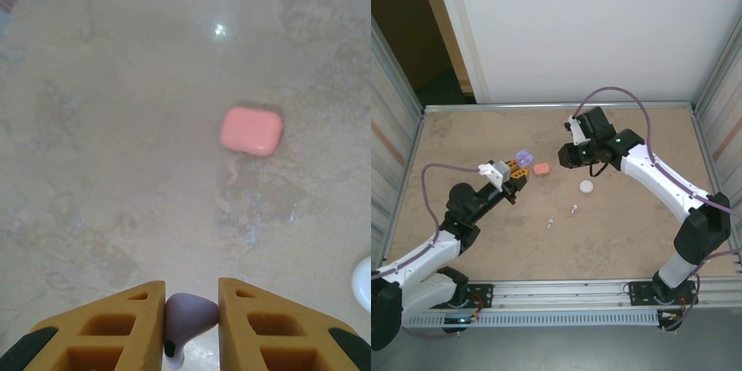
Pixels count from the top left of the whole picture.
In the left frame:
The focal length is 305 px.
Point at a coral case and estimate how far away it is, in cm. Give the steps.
Location: (251, 130)
Opposite edges: (222, 125), (281, 136)
Apparent span = √((281 - 222)² + (136 - 125)²) = 60 px
Physical span ≈ 5.9 cm
Distance from the camera = focal length × physical span / apparent span = 305 × 5.9 / 60 = 30.0 cm
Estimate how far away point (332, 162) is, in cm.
28.4
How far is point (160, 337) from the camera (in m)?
0.080
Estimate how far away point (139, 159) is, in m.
0.369
